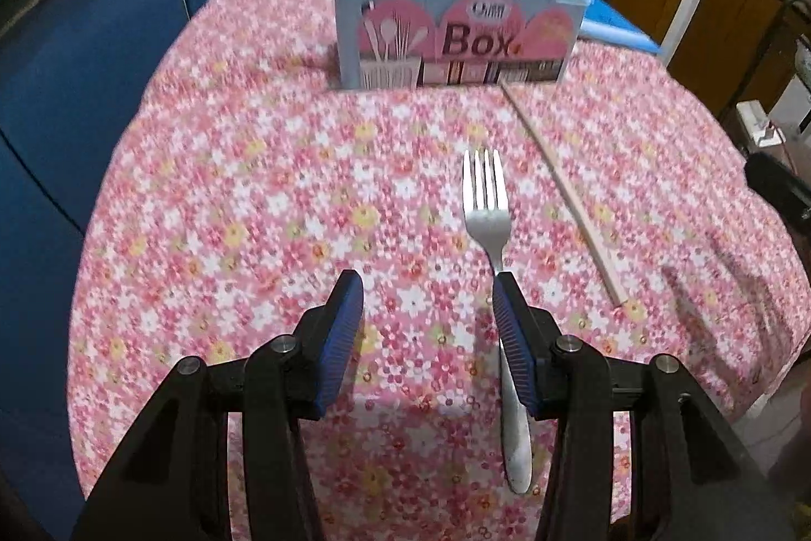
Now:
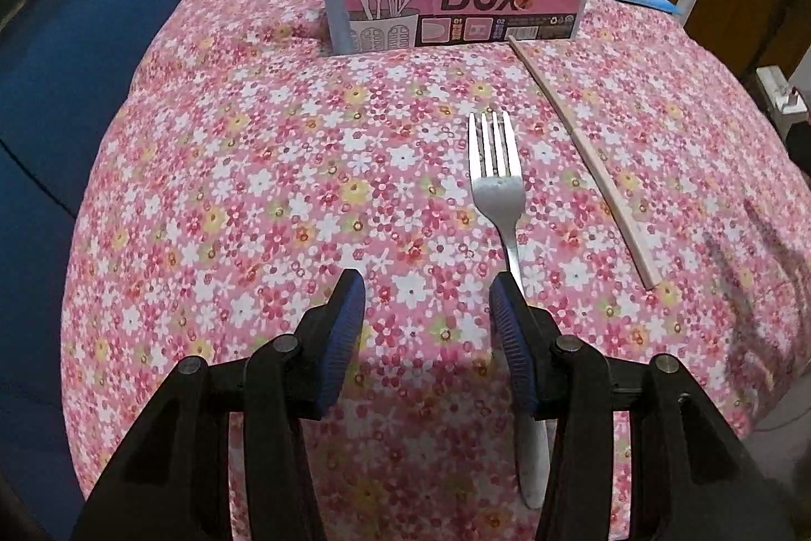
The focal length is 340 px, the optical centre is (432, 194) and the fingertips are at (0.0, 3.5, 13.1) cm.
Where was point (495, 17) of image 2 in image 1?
[490, 62]
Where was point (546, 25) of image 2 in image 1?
[535, 69]
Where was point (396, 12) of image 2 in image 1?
[402, 55]
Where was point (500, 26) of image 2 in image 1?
[494, 70]
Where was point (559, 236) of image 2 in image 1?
[539, 260]
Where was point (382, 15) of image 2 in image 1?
[390, 58]
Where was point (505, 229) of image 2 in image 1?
[493, 252]
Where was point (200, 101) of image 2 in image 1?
[217, 123]
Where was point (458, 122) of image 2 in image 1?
[454, 159]
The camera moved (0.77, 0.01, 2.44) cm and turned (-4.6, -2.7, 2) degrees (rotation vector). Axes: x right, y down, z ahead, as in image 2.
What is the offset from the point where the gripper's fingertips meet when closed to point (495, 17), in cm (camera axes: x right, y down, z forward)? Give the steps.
Match in image 1: (490, 62)
Lens distortion: too large to triangulate
Estimated depth ≈ 19.7 cm
Right of the camera ≈ 4.1 cm
Down from the camera ≈ -11.4 cm
From the fingertips = (right, down, depth) − fingertips = (4.1, -11.4, 19.7) − (0.0, 3.5, 13.1) = (4.1, -14.9, 6.6) cm
Between the fingers? no
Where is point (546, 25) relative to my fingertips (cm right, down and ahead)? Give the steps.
Match in image 1: (535, 69)
Lens distortion: too large to triangulate
Estimated depth ≈ 21.2 cm
Right of the camera ≈ 8.2 cm
Down from the camera ≈ -12.0 cm
From the fingertips = (right, down, depth) − fingertips = (8.2, -12.0, 21.2) − (0.0, 3.5, 13.1) = (8.2, -15.5, 8.1) cm
Between the fingers? no
